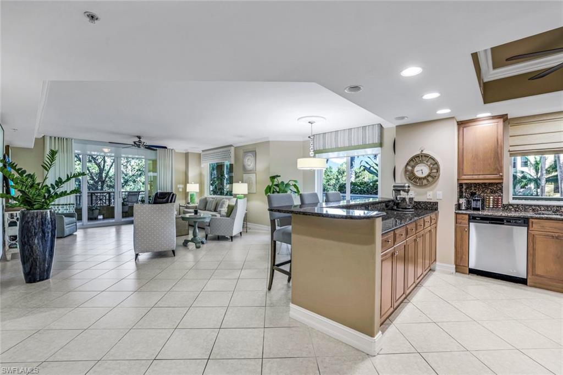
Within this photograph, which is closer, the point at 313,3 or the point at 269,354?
the point at 313,3

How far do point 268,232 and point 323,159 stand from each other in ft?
8.66

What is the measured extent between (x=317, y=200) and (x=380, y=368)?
2440 mm

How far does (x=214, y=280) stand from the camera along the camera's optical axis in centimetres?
312

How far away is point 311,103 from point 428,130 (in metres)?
1.82

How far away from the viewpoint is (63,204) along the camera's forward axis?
6.53 meters

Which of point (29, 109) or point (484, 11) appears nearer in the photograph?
point (484, 11)

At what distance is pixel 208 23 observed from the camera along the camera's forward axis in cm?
149

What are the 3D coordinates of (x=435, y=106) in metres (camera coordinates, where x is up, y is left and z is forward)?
(1.00, -1.92, 3.01)

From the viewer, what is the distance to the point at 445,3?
1.32 metres

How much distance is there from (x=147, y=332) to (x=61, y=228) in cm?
521

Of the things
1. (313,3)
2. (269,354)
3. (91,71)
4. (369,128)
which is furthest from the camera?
(369,128)

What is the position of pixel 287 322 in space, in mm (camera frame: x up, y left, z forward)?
(-1217, -52, 2176)

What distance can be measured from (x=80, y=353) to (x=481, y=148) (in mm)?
4968

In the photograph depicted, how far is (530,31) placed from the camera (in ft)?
5.19

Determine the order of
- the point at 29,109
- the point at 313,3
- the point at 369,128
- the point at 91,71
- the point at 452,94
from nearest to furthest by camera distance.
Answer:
the point at 313,3 < the point at 91,71 < the point at 452,94 < the point at 29,109 < the point at 369,128

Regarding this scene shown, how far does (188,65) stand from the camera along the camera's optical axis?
2035 mm

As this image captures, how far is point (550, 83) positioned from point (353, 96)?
82.5 inches

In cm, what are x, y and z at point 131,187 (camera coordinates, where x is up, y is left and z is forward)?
(-1, 483, 779)

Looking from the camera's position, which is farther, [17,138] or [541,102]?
[17,138]

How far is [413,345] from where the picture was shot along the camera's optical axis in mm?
1887

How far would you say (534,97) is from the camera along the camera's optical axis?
9.00 ft

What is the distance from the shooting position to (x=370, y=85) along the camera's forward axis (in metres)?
2.37
